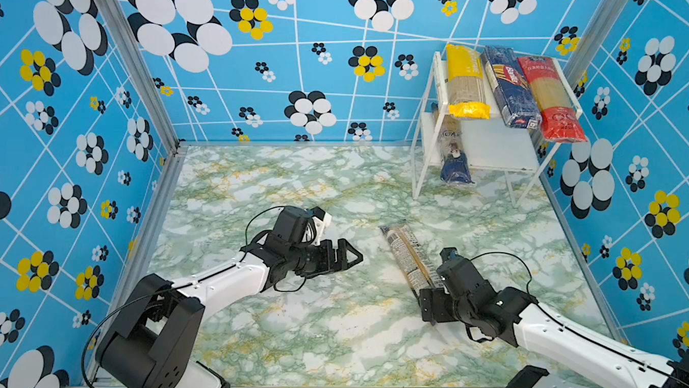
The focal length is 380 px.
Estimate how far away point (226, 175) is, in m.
1.152
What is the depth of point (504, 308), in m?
0.601
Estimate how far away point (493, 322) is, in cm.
60.0
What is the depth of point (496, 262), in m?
0.961
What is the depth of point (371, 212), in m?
1.063
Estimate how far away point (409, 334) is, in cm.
85.1
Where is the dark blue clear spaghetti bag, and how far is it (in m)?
(456, 167), 0.900 m
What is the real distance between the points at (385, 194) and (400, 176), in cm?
8.4
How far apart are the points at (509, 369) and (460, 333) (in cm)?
11.6
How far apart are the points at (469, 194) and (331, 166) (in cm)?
41.7
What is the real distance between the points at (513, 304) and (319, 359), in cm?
43.1
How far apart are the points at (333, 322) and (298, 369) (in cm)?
12.4
